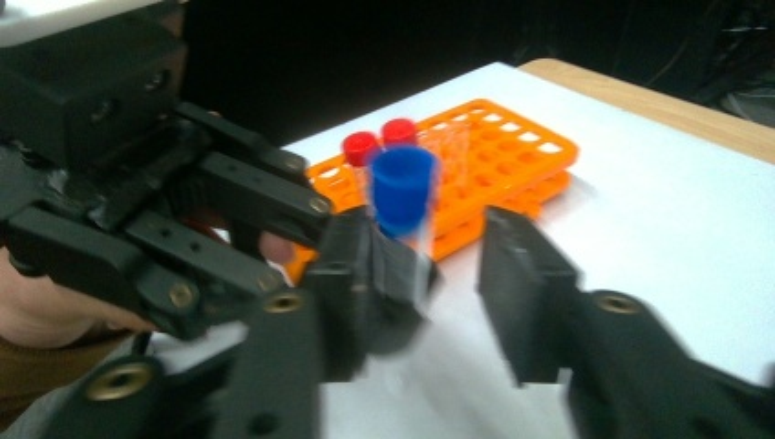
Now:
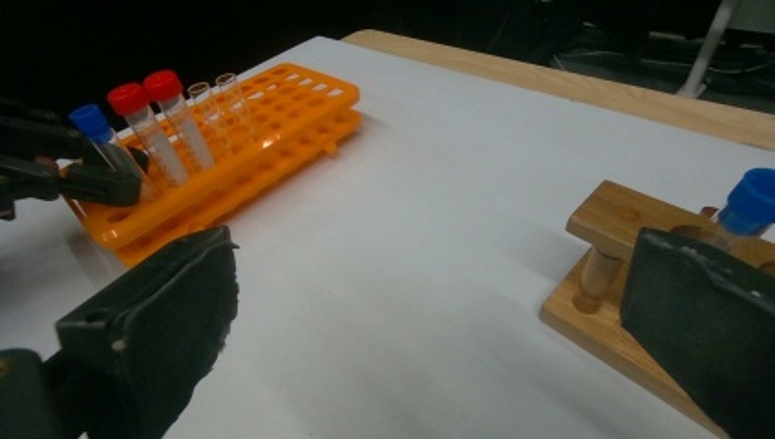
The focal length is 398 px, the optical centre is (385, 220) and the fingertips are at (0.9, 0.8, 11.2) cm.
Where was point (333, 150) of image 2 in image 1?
[534, 213]
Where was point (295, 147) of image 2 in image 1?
[497, 206]
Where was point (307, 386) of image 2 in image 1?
out of view
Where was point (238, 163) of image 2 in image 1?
[444, 222]
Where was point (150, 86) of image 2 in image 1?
[389, 138]
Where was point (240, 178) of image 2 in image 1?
[436, 234]
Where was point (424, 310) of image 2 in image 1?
out of view
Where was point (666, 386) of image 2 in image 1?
out of view
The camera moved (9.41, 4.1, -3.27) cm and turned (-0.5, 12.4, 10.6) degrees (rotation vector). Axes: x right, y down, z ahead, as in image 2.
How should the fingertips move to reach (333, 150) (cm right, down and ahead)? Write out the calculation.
In image 1: (534, 213)
Lens distortion: small
Corrected for the turn = (534, 213) rotated by (0.5, -12.4, -10.6) degrees = (438, 192)
Parallax in x = 438 − 333 = 105 px
Pixels from centre = 438 − 385 = 53 px
Depth = (focal length × move right − pixels from centre × move ahead) ÷ parallax = (398 × 9.41 − 53 × (-3.27)) ÷ 105 = (3745.18 − (-173.31)) ÷ 105 = 3918.49 ÷ 105 = 37.3 cm
Right of the camera = (x − centre x) × depth ÷ focal length = (333 − 385) × 37.3 ÷ 398 = -4.9 cm
Down from the camera = (y − centre y) × depth ÷ focal length = (150 − 220) × 37.3 ÷ 398 = -6.6 cm
From the fingertips = (right, down, depth) − fingertips = (-4.9, -6.6, 37.3) − (0.9, 0.8, 11.2) = (-5.8, -7.4, 26.1) cm
Between the fingers? no
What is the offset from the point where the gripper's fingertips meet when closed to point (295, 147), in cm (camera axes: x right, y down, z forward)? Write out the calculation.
In image 1: (497, 206)
Lens distortion: small
Corrected for the turn = (497, 206) rotated by (0.5, -12.4, -10.6) degrees = (404, 191)
Parallax in x = 404 − 295 = 109 px
Pixels from centre = 404 − 385 = 19 px
Depth = (focal length × move right − pixels from centre × move ahead) ÷ parallax = (398 × 9.41 − 19 × (-3.27)) ÷ 109 = (3745.18 − (-62.13)) ÷ 109 = 3807.31 ÷ 109 = 34.9 cm
Right of the camera = (x − centre x) × depth ÷ focal length = (295 − 385) × 34.9 ÷ 398 = -7.9 cm
Down from the camera = (y − centre y) × depth ÷ focal length = (147 − 220) × 34.9 ÷ 398 = -6.4 cm
From the fingertips = (right, down, depth) − fingertips = (-7.9, -6.4, 34.9) − (0.9, 0.8, 11.2) = (-8.8, -7.2, 23.7) cm
Between the fingers? no
